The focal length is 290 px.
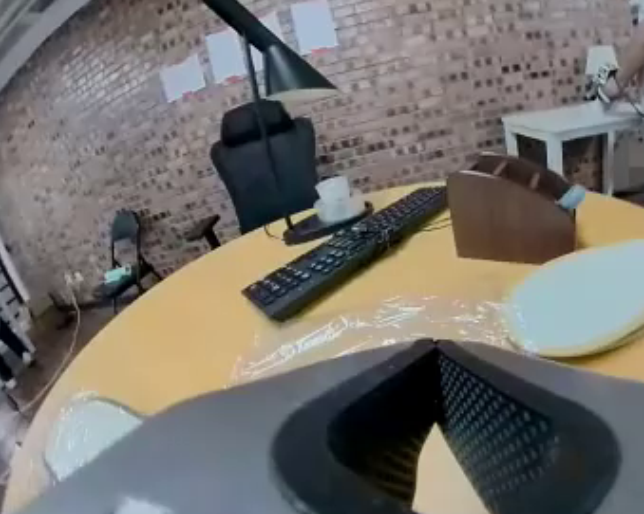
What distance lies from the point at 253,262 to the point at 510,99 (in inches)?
64.30

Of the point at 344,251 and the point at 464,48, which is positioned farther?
the point at 464,48

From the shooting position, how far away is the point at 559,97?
3.767 feet

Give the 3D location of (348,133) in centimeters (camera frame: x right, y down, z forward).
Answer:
(12.3, -70.9, 158.5)

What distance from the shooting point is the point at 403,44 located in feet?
4.15

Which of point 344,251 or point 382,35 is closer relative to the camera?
point 344,251

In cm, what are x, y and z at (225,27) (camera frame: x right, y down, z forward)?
(-67.3, -127.3, 143.2)

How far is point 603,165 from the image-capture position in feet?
4.10

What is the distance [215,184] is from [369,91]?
3.773 ft

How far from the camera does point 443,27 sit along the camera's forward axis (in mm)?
1159

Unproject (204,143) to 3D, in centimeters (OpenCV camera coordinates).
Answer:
(-78.1, -68.2, 180.8)

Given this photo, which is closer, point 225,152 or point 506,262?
point 506,262

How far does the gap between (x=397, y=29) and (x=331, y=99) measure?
1.798ft

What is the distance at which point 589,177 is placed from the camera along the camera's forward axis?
1.32m

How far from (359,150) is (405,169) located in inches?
11.69

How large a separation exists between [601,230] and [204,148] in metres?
2.04

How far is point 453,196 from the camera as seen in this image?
322 millimetres

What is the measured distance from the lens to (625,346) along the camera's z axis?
151 mm

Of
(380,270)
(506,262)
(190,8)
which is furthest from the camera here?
(190,8)

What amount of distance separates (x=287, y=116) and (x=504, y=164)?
3.942 ft

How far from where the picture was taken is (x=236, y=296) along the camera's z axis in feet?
1.66

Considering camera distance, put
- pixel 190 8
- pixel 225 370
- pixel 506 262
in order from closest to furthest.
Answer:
pixel 506 262, pixel 225 370, pixel 190 8

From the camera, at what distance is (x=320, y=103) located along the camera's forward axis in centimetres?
153.5
